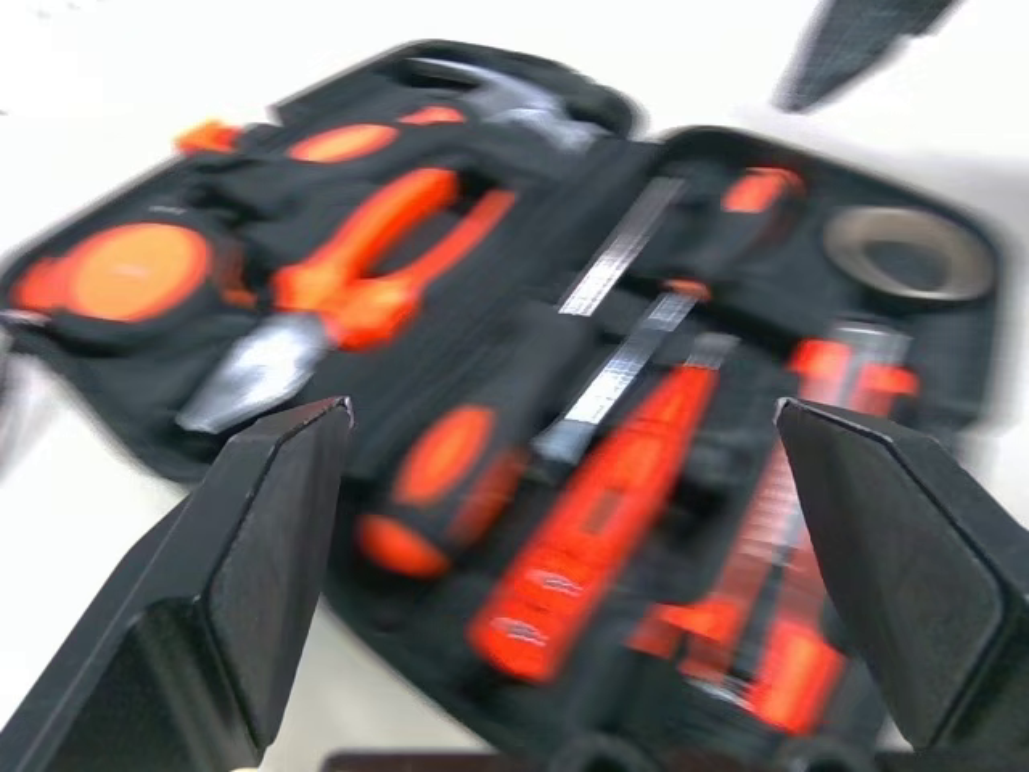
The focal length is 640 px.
How wide is the orange tester screwdriver at (534,615) where the fingers would close on it? Answer: roughly 1.0 inches
